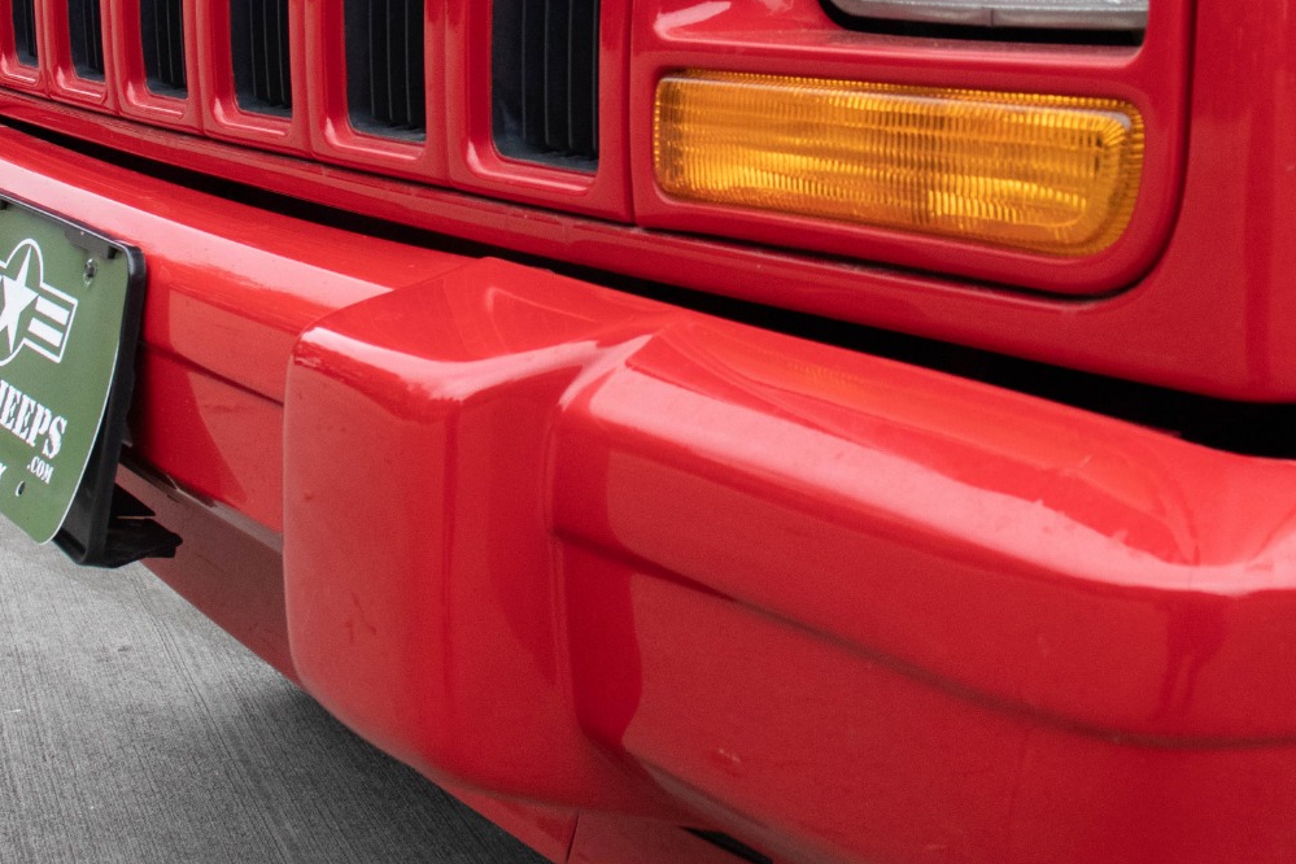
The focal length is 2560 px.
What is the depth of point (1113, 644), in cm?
68.5
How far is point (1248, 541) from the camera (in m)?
0.692
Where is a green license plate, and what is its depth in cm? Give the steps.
Pixel: (29, 361)
Opposite edges: (18, 201), (38, 540)
Size in the image = sqrt((38 - 18)^2 + (540 - 201)^2) = 340 px
Physical size ≈ 15.5 cm
Depth = focal length * physical size / size in the image = 2560 * 15.5 / 340 = 116.7 cm
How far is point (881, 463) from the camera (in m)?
0.744
